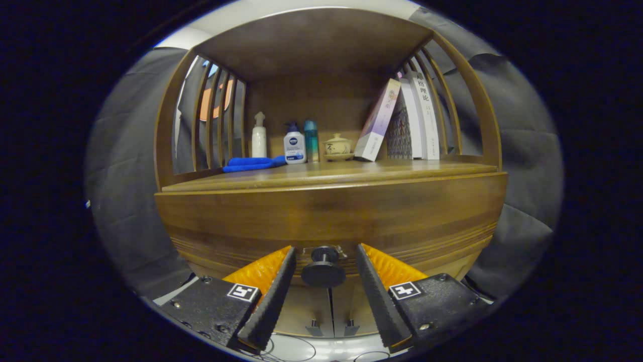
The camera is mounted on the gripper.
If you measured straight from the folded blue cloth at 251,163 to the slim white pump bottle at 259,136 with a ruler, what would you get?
roughly 13.9 centimetres
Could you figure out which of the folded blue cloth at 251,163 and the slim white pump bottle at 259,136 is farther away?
The slim white pump bottle sits farther back.
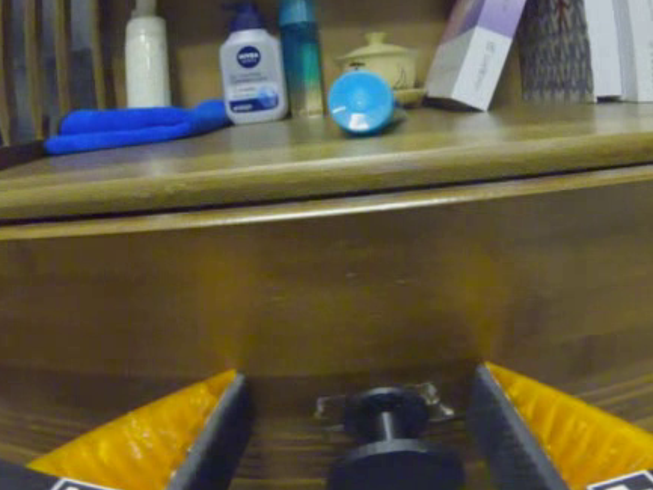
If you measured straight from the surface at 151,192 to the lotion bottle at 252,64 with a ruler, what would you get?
roughly 33.6 centimetres
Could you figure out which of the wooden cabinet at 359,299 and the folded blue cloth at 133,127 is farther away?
The folded blue cloth sits farther back.
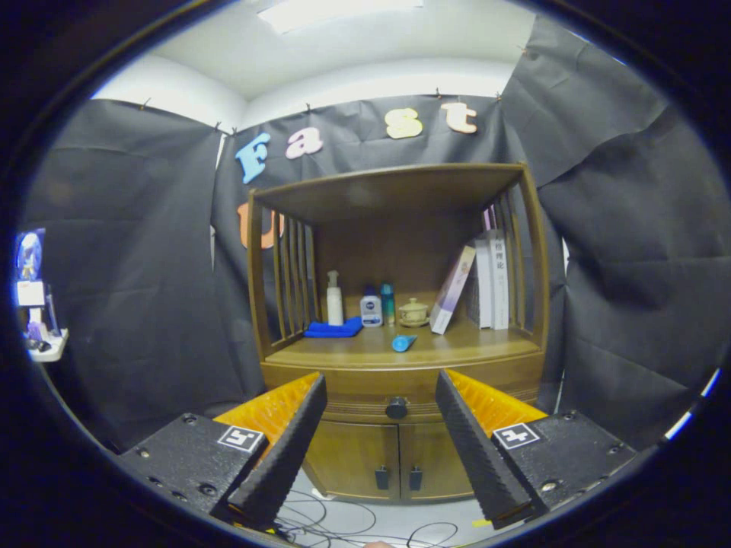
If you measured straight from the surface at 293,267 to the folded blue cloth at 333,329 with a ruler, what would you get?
roughly 23.5 centimetres
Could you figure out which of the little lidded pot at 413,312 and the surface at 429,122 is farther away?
The surface at 429,122 sits farther back.
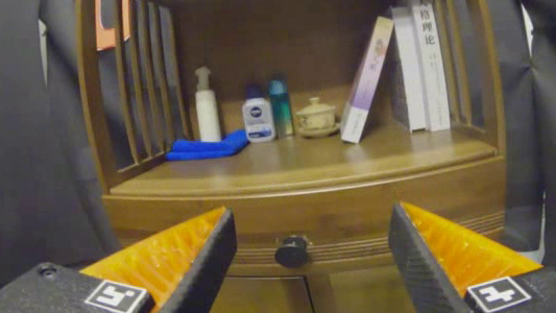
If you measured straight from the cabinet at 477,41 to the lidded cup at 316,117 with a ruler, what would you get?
roughly 35.8 centimetres
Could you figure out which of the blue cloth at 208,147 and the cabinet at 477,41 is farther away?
The blue cloth sits farther back.
